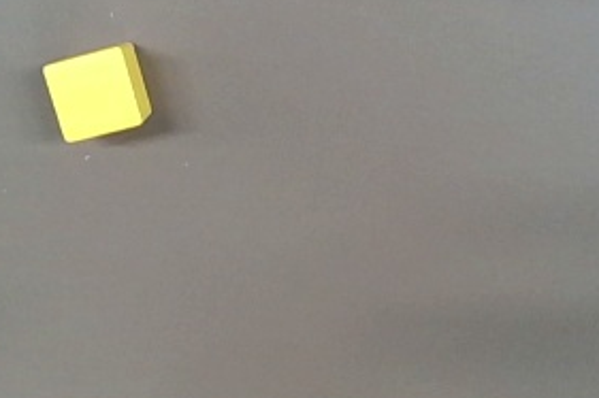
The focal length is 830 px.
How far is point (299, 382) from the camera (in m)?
0.59
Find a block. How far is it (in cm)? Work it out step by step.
Location: (101, 96)
Endpoints: (54, 105), (143, 81)
Apparent size = √((143 - 54)² + (105 - 81)²) = 92 px
True size ≈ 5.5 cm
Depth = focal length × true size / apparent size = 830 × 5.5 / 92 = 49.6 cm
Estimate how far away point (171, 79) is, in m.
0.54
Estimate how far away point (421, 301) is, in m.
0.57
